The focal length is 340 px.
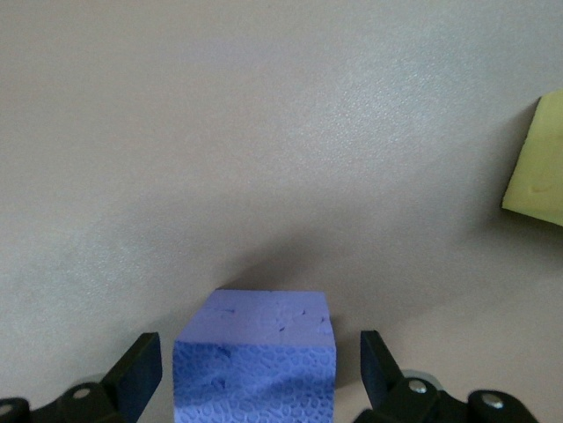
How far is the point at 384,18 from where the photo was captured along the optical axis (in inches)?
6.59

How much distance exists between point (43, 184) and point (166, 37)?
10.2 centimetres

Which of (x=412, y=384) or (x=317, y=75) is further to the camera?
(x=317, y=75)

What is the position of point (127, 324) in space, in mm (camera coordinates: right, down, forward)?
(-86, 62, 187)

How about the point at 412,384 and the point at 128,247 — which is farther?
the point at 128,247

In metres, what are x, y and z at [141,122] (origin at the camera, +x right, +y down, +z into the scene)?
(-0.074, -0.047, 0.176)

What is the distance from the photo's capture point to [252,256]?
0.592 ft

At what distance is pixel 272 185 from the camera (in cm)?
17.7

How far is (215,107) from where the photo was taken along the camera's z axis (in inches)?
6.86

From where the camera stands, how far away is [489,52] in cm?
16.7

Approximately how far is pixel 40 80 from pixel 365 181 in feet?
0.582

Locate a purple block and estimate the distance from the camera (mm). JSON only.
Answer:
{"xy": [255, 353], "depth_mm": 121}

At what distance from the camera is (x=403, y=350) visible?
0.181 m

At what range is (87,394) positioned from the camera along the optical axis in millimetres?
102

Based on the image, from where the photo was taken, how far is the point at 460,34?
16.7cm

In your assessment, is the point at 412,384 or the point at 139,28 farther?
the point at 139,28

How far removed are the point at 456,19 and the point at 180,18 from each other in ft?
0.452

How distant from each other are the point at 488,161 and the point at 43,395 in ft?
0.900
